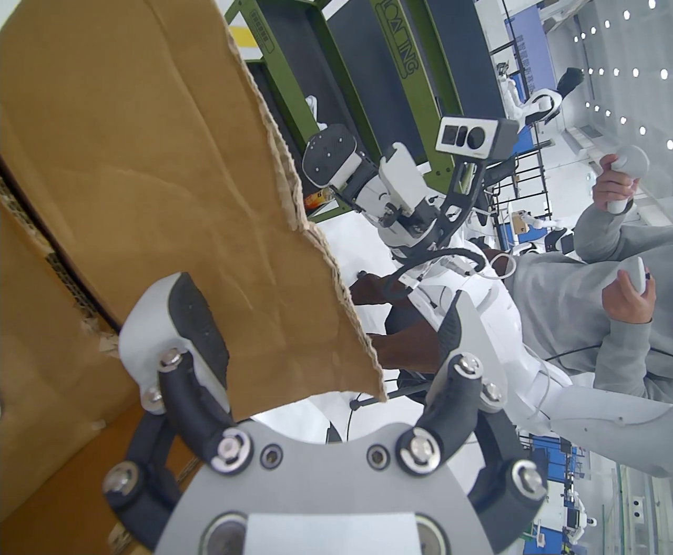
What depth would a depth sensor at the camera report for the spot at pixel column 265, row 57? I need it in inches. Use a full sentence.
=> The spot at pixel column 265, row 57 is at a depth of 26.8 inches.
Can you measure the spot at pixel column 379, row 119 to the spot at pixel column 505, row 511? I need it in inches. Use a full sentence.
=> The distance of the spot at pixel column 379, row 119 from the spot at pixel column 505, row 511 is about 49.1 inches.
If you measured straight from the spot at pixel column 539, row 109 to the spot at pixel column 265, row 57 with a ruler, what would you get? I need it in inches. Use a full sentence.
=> Going straight from the spot at pixel column 539, row 109 to the spot at pixel column 265, row 57 covers 109.4 inches.
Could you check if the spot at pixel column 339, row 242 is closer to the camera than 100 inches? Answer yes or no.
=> yes
